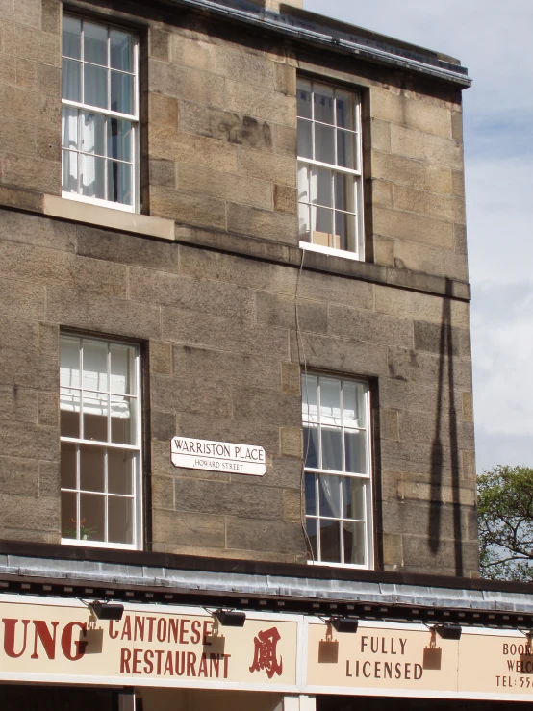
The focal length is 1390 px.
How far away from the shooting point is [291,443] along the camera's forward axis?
616 inches

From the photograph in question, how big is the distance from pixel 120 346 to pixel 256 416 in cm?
173

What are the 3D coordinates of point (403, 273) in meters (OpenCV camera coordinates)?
(1.67, -1.00, 16.89)

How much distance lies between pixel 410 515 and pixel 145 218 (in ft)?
15.3

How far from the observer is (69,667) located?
12609 millimetres

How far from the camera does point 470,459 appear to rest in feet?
55.8

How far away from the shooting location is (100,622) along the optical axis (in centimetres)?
1283

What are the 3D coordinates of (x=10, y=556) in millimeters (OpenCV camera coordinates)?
(-2309, 1811, 12477)

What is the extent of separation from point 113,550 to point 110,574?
23cm

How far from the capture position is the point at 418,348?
664 inches

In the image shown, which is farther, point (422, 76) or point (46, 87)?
point (422, 76)

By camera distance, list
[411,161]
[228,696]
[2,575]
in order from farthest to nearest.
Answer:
[411,161]
[228,696]
[2,575]

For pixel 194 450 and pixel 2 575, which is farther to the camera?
pixel 194 450

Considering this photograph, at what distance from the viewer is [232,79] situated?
16219 mm

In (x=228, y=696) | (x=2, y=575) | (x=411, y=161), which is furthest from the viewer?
(x=411, y=161)

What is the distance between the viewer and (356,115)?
1730 cm

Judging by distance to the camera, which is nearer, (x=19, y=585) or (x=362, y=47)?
(x=19, y=585)

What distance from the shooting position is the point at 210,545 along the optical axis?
1475 centimetres

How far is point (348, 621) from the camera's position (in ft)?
47.1

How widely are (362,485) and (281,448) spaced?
125 cm

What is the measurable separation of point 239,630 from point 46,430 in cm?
277

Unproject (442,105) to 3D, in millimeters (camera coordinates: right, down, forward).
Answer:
(2293, -3267, 18094)

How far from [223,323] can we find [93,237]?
1.79 meters
